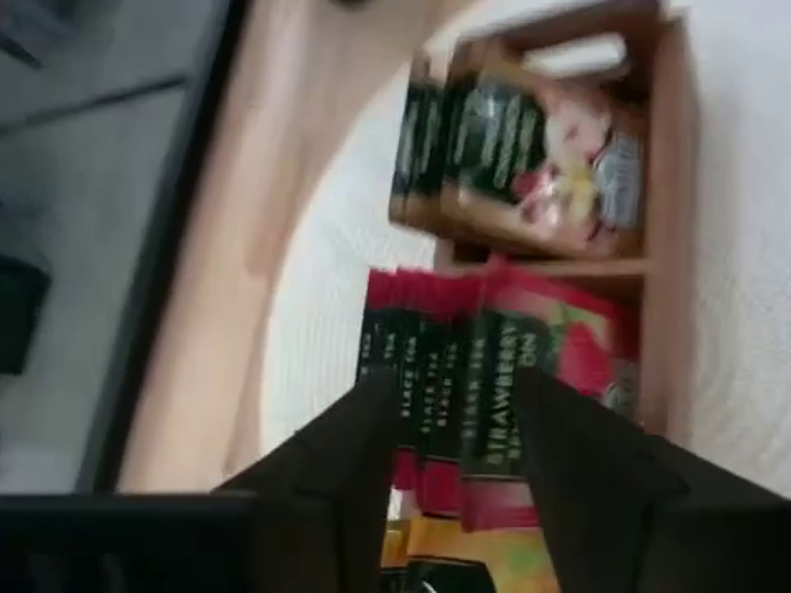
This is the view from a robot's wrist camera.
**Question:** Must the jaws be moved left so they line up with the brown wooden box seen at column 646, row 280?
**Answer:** no

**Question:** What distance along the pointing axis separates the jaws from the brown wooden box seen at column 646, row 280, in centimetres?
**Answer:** 5.0 cm

